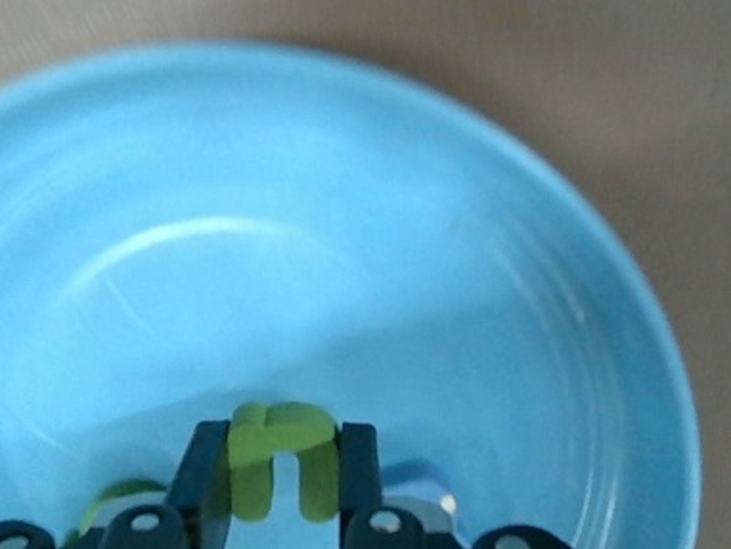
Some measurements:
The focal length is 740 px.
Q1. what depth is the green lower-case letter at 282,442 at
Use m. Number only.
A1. 0.146

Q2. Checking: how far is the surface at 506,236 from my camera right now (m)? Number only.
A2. 0.160

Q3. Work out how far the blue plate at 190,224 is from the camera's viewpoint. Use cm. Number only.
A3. 16.6

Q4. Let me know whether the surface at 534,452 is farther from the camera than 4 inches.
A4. yes

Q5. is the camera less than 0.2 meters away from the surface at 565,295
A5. yes

